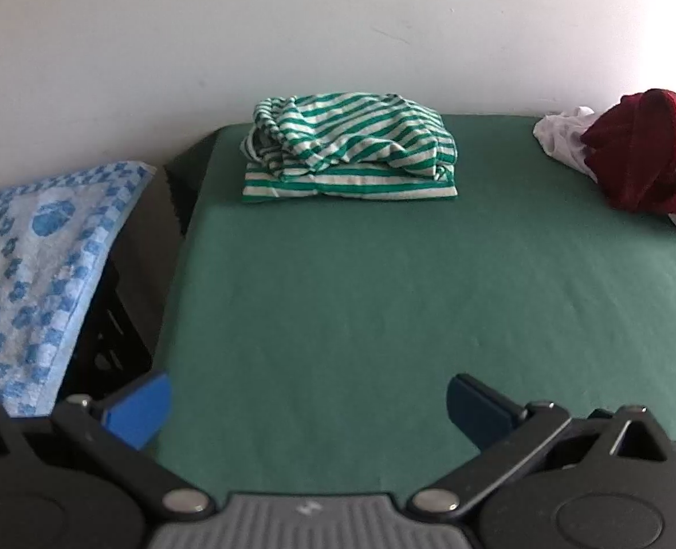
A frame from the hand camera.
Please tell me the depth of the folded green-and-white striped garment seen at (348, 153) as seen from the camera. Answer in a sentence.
The camera is separated from the folded green-and-white striped garment seen at (348, 153) by 443 mm.
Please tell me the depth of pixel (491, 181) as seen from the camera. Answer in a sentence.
The camera is separated from pixel (491, 181) by 470 mm.
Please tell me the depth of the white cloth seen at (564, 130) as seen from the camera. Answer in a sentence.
The camera is separated from the white cloth seen at (564, 130) by 525 mm.
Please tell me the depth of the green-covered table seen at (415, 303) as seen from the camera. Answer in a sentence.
The camera is separated from the green-covered table seen at (415, 303) by 346 mm.
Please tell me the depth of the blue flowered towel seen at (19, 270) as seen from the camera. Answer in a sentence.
The camera is separated from the blue flowered towel seen at (19, 270) by 389 mm.
